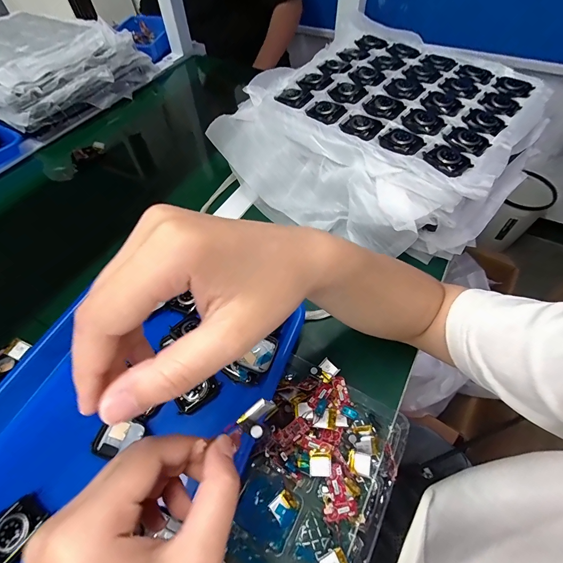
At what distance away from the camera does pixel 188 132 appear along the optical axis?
929 mm

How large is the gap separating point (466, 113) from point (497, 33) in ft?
2.097

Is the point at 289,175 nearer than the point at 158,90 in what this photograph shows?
Yes

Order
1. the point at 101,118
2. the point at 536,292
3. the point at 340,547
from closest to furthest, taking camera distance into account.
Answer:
the point at 340,547 < the point at 101,118 < the point at 536,292

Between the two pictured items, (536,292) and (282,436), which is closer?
(282,436)

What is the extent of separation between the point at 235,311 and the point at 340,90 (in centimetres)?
40.3

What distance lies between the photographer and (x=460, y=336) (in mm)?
270

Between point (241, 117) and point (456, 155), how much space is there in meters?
0.285

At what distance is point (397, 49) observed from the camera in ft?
1.516

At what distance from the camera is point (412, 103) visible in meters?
0.394

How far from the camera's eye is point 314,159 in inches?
16.43

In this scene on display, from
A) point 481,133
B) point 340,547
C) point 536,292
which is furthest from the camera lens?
point 536,292

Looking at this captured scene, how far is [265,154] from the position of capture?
43.2 cm

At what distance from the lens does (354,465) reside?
28.6cm

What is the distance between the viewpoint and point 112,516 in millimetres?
125

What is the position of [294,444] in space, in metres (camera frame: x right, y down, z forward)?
(0.011, 0.149, 0.291)

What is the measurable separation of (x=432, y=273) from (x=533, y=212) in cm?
77.4

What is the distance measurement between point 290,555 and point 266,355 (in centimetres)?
16.4

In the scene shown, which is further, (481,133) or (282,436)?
(481,133)

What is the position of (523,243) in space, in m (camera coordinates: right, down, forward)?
(0.849, -0.133, 1.114)

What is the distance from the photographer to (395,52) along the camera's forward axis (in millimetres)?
459

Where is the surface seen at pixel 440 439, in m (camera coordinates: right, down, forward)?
(0.251, 0.249, 0.503)

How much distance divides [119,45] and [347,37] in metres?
0.471
